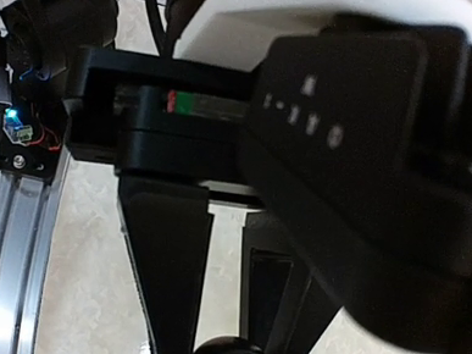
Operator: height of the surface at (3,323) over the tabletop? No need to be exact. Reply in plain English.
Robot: It's 0 centimeters up.
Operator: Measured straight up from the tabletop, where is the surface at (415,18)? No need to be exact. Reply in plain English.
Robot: It's 36 centimeters up.
